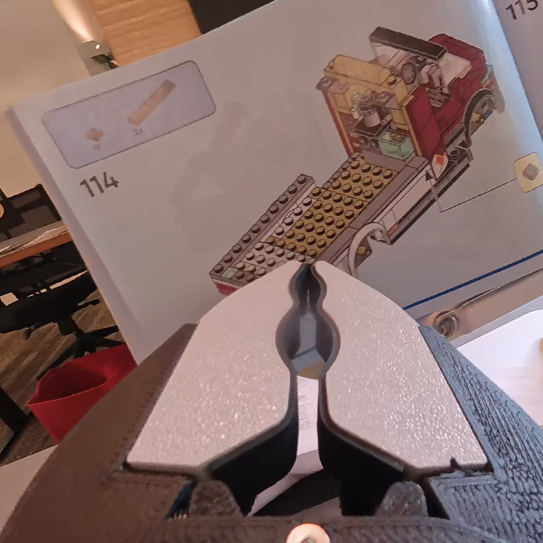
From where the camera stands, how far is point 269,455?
0.224ft

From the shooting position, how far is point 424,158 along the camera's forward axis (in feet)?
0.46

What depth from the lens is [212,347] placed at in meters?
0.09

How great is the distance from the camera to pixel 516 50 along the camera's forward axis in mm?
152

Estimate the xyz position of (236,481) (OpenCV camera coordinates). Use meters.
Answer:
(-0.006, 0.038, 0.067)

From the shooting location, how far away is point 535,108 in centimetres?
15.3

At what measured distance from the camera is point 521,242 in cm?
13.9

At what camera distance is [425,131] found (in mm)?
138

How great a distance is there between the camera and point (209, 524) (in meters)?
0.05

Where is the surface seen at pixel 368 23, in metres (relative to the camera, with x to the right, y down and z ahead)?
(0.036, -0.088, 0.136)

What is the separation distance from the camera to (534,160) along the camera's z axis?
14.1cm
